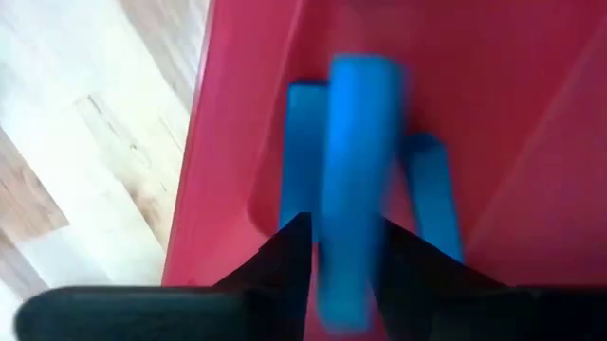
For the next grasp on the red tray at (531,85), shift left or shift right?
Pretty sure it's right.

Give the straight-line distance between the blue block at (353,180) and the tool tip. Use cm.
About 3.5 centimetres from the blue block at (353,180).

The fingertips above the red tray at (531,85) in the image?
No.

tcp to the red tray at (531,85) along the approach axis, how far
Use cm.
Around 3.1 centimetres forward.

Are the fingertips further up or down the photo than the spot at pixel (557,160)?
The fingertips are further down in the photo.

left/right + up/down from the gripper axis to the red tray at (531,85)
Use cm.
Go 8.1 centimetres right and 4.7 centimetres up.

